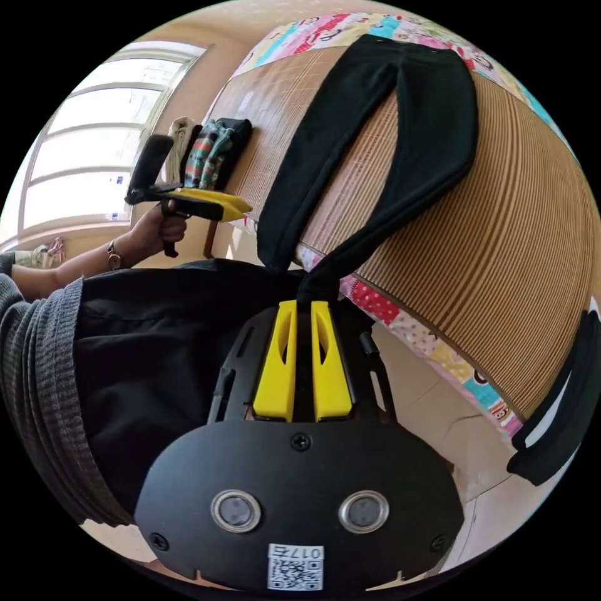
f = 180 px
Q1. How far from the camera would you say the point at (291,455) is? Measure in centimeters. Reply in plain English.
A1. The depth of the point at (291,455) is 4.1 centimeters.

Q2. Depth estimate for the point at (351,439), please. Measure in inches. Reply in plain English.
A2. Seen from the camera, the point at (351,439) lies at a depth of 1.7 inches.

